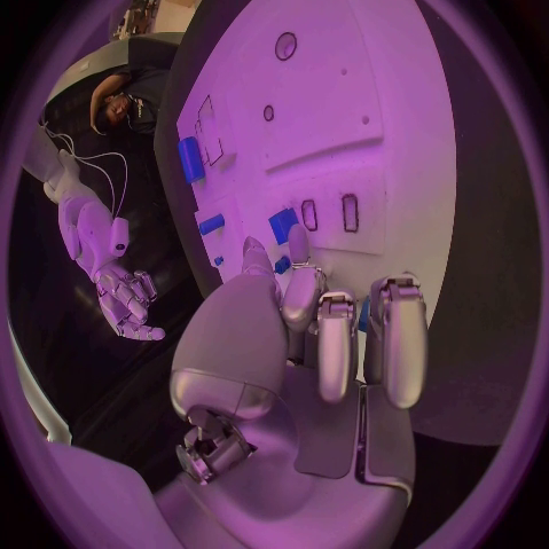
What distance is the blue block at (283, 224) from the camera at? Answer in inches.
The blue block at (283, 224) sits about 5.2 in away.
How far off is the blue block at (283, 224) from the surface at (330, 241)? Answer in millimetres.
Close to 43 mm.
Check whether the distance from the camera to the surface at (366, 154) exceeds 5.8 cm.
Yes
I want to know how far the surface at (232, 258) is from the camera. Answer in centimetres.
Looks like 25.8 cm.
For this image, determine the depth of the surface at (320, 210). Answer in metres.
Approximately 0.124 m.
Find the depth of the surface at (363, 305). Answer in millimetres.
128 mm, roughly.
